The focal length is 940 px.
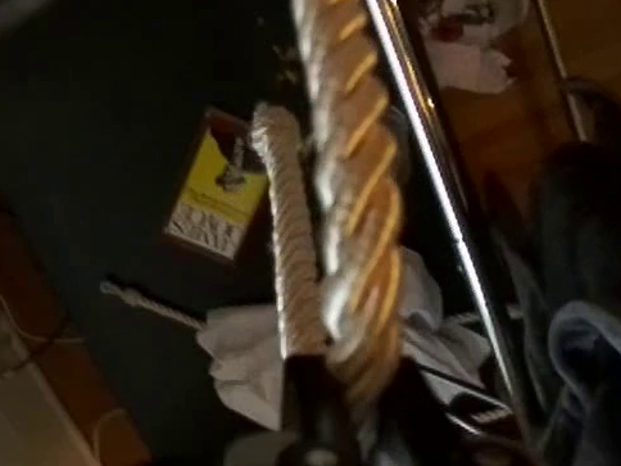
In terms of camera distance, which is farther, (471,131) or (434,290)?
(471,131)

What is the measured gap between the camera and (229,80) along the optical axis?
1.134 m

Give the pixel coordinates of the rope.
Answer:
[358, 152]

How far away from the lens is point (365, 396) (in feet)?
0.514

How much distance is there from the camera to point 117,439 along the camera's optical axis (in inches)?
75.34

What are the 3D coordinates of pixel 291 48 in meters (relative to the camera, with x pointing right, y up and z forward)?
(-0.025, 0.211, 1.113)

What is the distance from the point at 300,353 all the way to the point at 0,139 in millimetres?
1094

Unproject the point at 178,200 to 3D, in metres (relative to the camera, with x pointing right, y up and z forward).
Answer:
(-0.169, 0.041, 1.198)

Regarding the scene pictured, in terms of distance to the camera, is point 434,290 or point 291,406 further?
point 434,290

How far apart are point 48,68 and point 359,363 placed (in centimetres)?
106.0

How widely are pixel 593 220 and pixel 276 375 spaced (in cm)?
59.8

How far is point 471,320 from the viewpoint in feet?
4.038

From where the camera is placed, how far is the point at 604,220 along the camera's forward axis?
0.727 meters

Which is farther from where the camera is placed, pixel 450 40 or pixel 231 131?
pixel 450 40

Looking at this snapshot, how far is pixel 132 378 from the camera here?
131.3 cm

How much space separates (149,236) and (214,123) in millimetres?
177

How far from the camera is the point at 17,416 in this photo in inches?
68.01

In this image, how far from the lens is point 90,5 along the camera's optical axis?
1.109 metres
